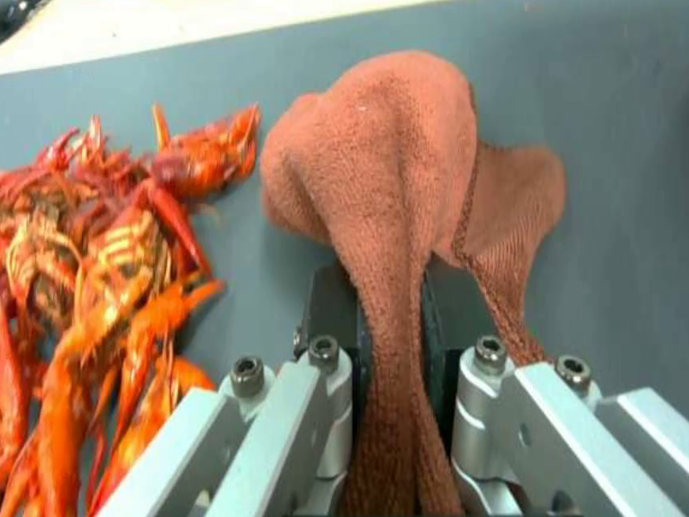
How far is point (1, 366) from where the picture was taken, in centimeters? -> 17.5 cm
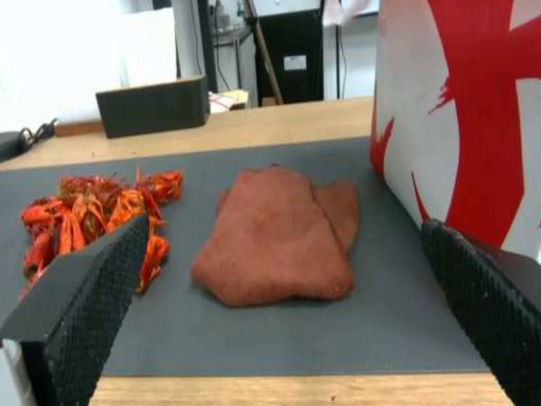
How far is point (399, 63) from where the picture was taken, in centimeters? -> 32.2 cm
